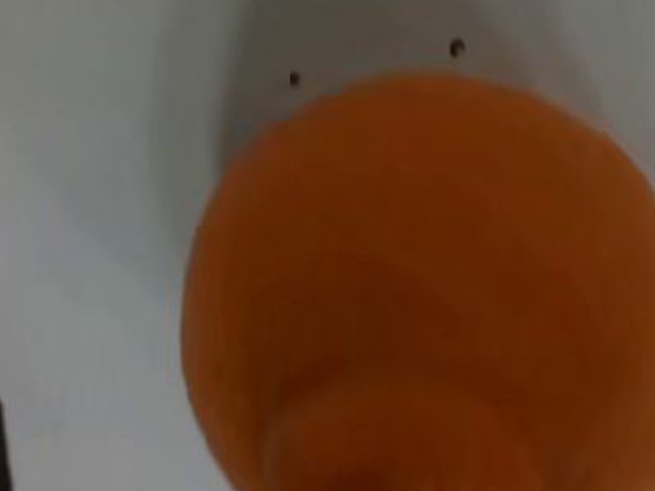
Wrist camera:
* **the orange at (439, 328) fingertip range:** 1.9 cm
